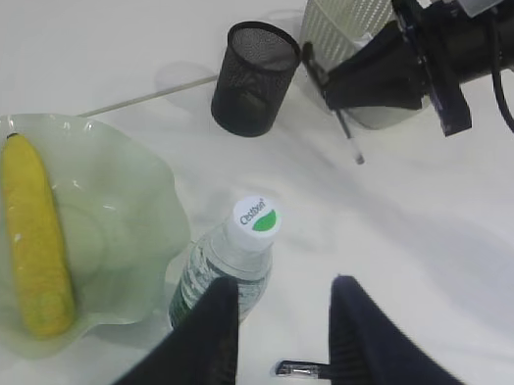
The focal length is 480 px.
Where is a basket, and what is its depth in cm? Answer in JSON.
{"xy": [355, 26], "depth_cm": 73.5}
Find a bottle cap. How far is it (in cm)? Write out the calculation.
Position in the image: (252, 225)
Edges: (241, 248), (266, 198)
Apparent span = sqrt((266 - 241)**2 + (248 - 198)**2) = 56 px
Actual span ~ 3.4 cm
Distance from the camera = focal length * actual span / apparent span = 480 * 3.4 / 56 = 29.1 cm
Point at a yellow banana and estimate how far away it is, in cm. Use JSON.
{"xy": [36, 244], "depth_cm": 37.8}
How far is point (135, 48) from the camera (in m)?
0.611
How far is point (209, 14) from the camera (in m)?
0.703
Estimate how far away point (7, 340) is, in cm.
33.2
